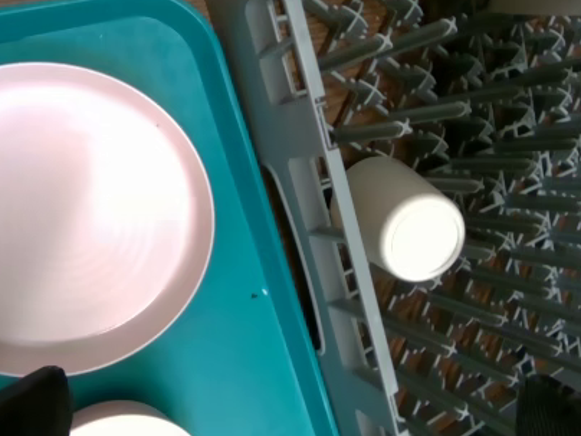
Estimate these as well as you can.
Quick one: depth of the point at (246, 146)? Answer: 0.325 metres
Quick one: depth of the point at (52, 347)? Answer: 0.293 metres
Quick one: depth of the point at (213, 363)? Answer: 0.347 metres
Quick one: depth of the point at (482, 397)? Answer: 0.441 metres
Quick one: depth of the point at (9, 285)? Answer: 0.284 metres
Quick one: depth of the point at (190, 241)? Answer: 0.322 metres
